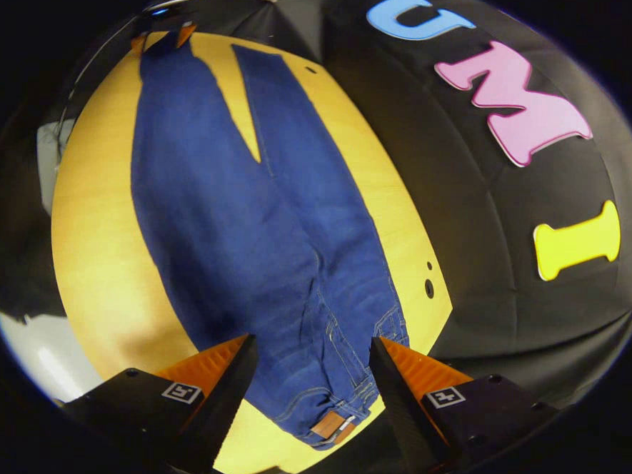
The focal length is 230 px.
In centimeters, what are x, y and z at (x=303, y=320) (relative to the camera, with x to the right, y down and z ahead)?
(-1.5, 10.7, 24.4)

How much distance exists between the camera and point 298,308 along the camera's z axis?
0.248 m

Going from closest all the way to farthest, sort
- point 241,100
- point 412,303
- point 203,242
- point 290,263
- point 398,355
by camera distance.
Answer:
point 398,355 < point 203,242 < point 290,263 < point 241,100 < point 412,303

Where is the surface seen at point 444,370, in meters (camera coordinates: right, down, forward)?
(0.065, 0.076, 0.083)

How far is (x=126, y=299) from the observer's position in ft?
0.462

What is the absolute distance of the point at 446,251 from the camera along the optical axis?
25.36 inches

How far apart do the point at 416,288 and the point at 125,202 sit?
0.593 metres

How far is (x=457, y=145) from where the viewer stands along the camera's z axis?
1.646 feet

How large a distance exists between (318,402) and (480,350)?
2.427 ft

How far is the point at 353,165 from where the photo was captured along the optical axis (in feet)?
1.813

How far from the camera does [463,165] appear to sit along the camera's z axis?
1.679 feet

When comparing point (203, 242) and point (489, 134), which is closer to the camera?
point (203, 242)

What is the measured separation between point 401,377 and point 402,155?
2.376ft

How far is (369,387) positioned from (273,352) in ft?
0.541

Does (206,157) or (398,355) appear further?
(206,157)

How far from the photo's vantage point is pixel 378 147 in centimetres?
68.3

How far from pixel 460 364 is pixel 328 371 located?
26.10 inches

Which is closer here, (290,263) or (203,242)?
(203,242)

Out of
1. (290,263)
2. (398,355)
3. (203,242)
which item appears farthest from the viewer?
(290,263)

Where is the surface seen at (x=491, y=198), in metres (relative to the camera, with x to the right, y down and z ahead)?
(0.473, -0.122, 0.477)

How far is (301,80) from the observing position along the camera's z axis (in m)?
0.591

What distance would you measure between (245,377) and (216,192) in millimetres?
220

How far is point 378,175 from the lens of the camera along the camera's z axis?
0.615 m
